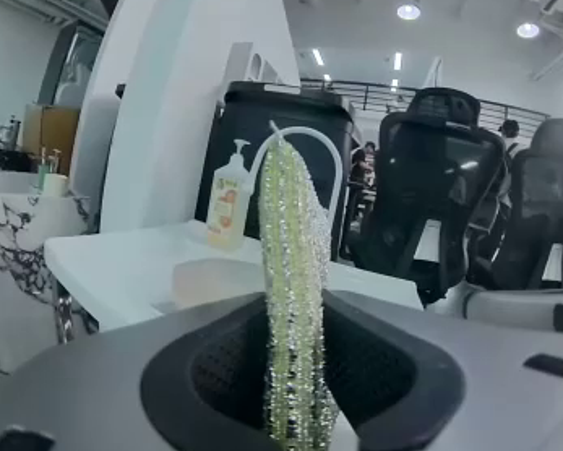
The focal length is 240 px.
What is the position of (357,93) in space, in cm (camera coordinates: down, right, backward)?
(-297.8, 174.1, -484.9)

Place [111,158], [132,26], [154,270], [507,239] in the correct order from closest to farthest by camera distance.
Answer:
[154,270] → [111,158] → [507,239] → [132,26]

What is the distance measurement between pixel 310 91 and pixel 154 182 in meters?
0.571

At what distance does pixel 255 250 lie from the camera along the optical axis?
28.01 inches

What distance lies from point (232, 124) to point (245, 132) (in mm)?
69

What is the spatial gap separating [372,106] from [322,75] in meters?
1.484

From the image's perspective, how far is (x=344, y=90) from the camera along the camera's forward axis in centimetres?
497.8

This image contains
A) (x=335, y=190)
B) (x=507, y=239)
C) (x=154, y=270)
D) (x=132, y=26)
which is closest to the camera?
(x=154, y=270)

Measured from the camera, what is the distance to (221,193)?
0.645 meters

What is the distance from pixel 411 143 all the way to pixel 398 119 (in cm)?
10.3

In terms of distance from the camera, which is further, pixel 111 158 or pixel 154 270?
pixel 111 158

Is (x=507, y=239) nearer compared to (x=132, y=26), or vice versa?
(x=507, y=239)

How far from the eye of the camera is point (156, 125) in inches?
23.61

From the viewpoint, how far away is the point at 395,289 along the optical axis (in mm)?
572

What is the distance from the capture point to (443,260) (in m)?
0.840

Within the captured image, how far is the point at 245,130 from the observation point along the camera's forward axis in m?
0.850

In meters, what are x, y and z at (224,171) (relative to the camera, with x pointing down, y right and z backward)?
(-0.142, -0.153, -0.634)

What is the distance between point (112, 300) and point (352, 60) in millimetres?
6134

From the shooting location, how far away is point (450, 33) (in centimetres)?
357.2

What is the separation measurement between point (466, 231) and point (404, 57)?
18.018 feet

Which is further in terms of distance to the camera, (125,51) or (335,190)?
(125,51)

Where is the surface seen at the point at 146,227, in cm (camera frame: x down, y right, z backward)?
(1.7, -38.5, -66.5)

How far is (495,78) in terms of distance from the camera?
365.1cm
